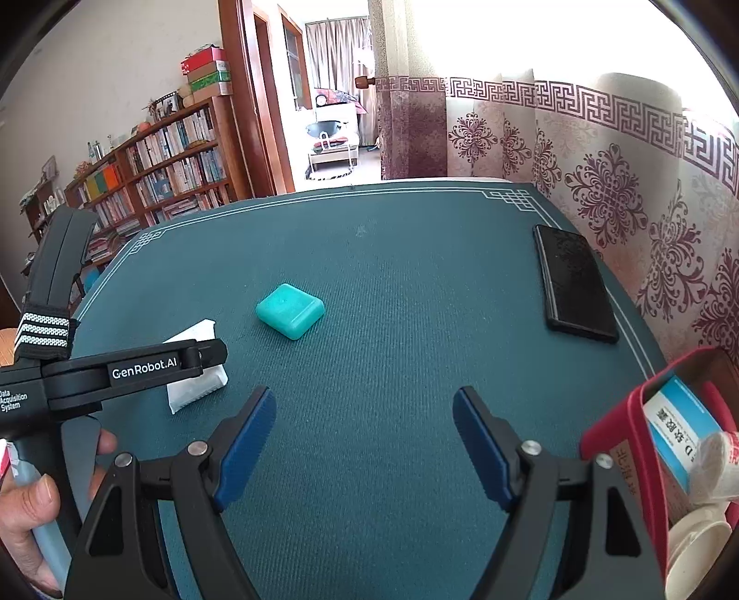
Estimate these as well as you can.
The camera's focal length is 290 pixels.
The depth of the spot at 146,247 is three hundred ninety-seven millimetres.
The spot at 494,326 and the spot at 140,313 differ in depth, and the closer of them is the spot at 494,326.
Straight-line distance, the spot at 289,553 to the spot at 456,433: one hundred twenty-one millimetres.
